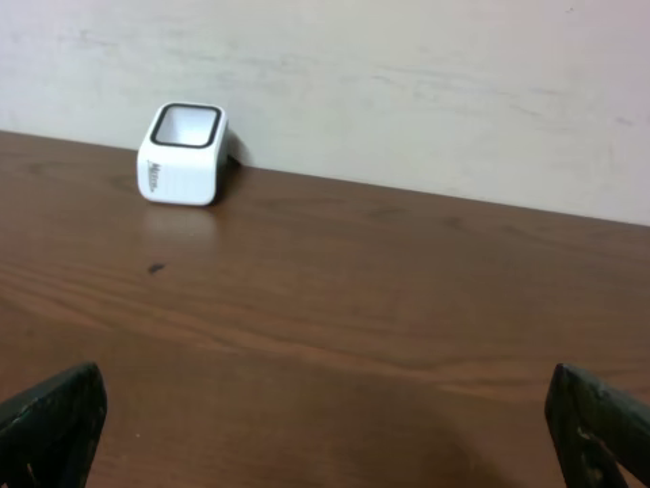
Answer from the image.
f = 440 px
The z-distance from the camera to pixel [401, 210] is 551 mm.
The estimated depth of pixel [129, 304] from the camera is 354 mm.
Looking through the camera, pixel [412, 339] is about 355 mm away.
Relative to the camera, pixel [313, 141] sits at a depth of 593 mm.
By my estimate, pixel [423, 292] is 411 mm from the camera.
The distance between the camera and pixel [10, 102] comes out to 630 mm.
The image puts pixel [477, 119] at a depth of 548 mm.
